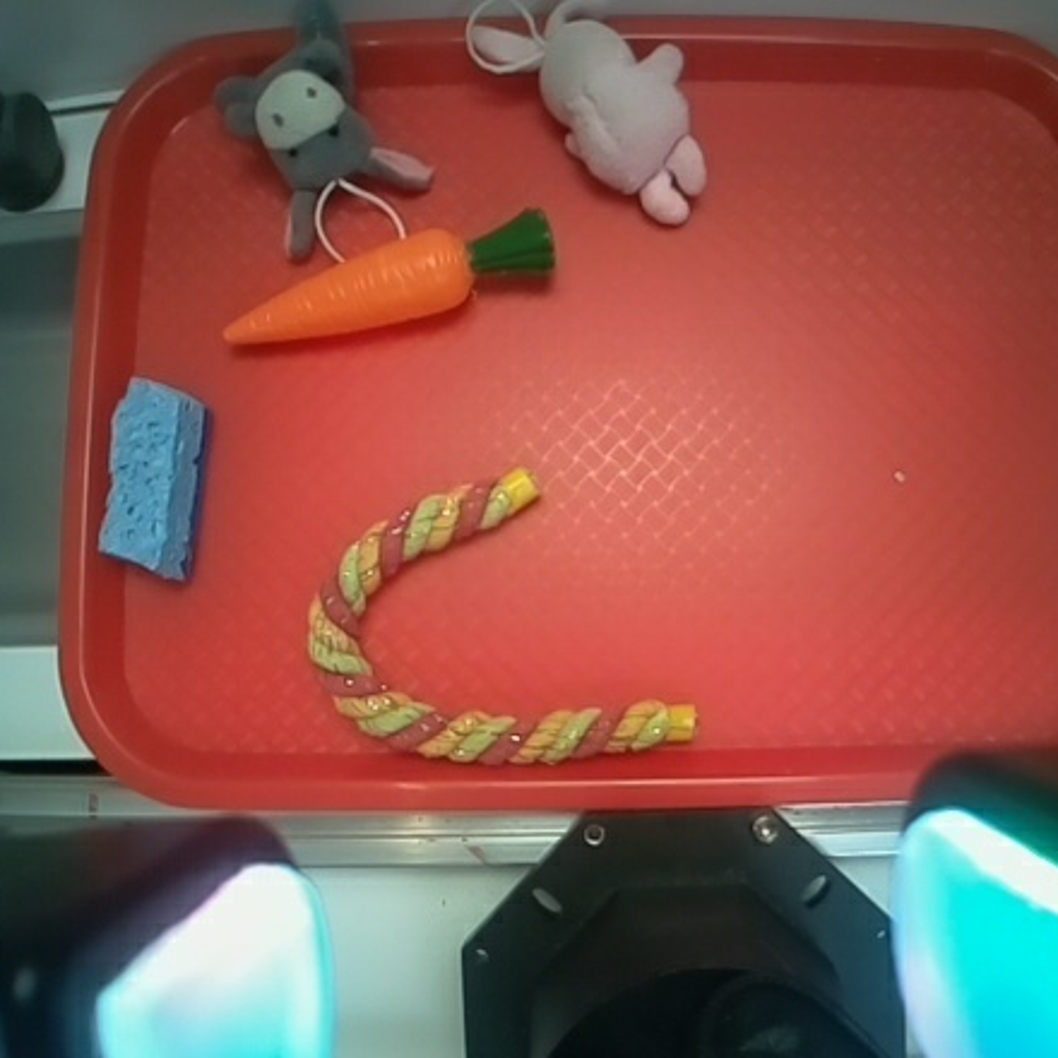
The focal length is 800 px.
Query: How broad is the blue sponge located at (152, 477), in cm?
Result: 3.3
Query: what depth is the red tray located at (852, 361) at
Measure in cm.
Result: 30.3
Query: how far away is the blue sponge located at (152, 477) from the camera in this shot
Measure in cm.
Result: 28.1
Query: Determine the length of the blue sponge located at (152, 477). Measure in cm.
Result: 6.7
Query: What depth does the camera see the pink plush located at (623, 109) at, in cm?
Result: 28.8
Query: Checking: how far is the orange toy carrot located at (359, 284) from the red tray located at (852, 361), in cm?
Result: 18.7
